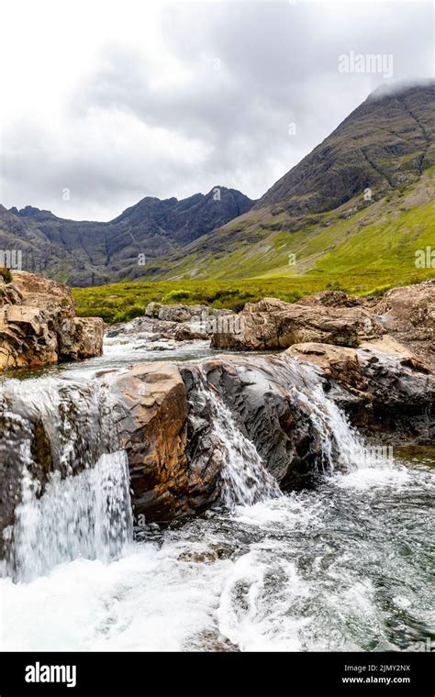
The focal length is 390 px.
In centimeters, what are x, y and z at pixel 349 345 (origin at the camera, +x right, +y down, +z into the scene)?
(940, -23, 2808)

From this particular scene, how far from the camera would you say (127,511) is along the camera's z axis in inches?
453

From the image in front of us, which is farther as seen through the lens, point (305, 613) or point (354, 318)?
point (354, 318)

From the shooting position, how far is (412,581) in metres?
9.27

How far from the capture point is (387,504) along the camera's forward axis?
1329 centimetres

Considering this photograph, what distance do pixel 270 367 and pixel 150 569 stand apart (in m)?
10.9

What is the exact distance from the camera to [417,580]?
30.6 ft

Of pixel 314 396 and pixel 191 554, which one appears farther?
pixel 314 396

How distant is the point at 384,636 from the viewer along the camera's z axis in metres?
7.69

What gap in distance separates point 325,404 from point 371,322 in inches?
534

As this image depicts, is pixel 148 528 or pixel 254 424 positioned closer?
pixel 148 528

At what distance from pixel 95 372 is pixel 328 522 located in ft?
31.0

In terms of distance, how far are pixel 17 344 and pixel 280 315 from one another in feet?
69.9

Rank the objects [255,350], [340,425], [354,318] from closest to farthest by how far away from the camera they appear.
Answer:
1. [340,425]
2. [354,318]
3. [255,350]

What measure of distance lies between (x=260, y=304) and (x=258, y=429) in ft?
82.8

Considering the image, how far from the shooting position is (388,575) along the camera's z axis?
9523 millimetres

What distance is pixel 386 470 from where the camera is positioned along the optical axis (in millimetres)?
16641

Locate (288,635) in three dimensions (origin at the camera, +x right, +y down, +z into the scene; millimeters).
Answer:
(1407, 5673, 7785)

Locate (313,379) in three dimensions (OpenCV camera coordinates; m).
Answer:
(4.90, 1.57, 20.12)

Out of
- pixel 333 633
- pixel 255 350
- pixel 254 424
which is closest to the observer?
pixel 333 633

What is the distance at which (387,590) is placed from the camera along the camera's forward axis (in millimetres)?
9016

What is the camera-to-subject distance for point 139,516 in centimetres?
1174

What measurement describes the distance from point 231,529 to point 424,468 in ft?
31.2
